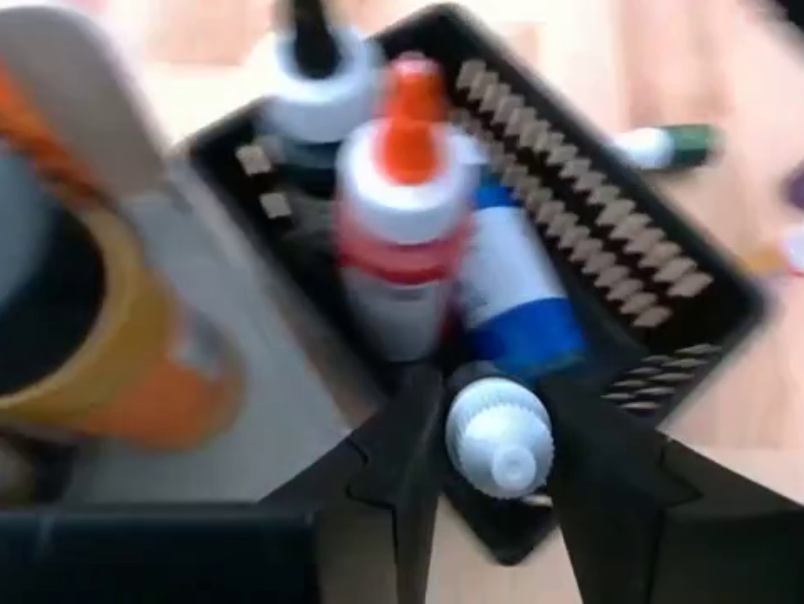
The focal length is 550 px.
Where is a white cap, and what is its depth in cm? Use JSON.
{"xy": [500, 450], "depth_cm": 8.0}
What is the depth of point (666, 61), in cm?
27.0
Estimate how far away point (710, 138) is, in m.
0.231
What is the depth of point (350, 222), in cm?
12.6
